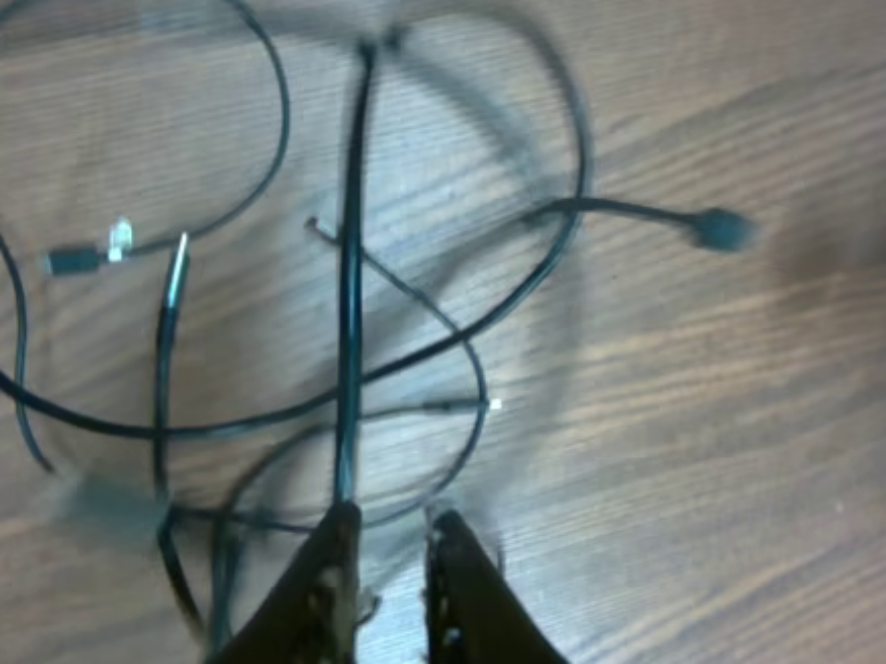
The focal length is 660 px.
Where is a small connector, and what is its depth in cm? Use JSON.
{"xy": [73, 260], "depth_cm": 32.6}
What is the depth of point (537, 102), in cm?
36.0
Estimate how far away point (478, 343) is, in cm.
36.0
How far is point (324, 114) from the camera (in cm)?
34.2
